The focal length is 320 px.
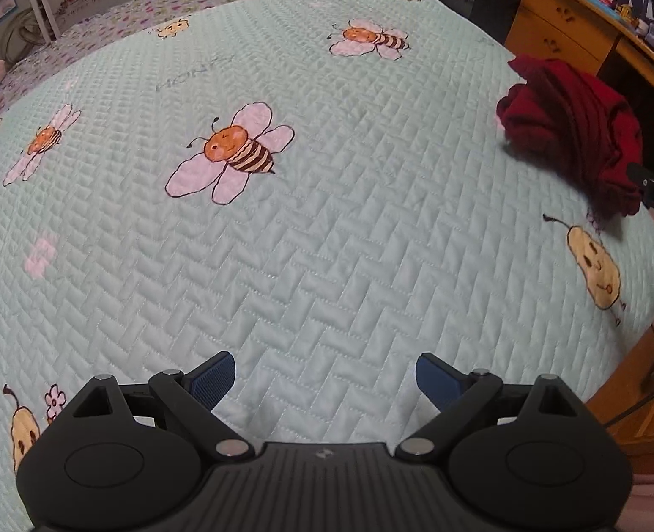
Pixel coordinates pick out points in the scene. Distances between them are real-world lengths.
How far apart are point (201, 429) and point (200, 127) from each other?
0.307 meters

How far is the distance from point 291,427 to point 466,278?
15.9cm

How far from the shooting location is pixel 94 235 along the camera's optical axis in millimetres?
229

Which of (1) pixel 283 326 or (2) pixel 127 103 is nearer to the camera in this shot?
(1) pixel 283 326

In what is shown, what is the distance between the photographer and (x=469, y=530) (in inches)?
1.32

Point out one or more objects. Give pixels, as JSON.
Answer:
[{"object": "wooden floor", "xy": [625, 399]}]

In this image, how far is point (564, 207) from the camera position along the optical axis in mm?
248

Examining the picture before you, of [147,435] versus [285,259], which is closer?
[147,435]

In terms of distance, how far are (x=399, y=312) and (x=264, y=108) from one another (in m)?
0.249

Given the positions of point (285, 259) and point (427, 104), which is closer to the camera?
point (285, 259)

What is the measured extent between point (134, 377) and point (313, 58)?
0.410m

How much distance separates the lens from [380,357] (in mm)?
192

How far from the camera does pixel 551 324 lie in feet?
0.663

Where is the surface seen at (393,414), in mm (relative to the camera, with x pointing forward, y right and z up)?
(177, 42, -92)

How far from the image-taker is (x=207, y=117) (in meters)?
0.297

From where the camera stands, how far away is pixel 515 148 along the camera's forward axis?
0.910ft

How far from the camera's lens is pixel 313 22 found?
41.1cm

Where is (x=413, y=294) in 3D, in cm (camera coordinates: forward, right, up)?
(21.1, 5.9, -1.9)
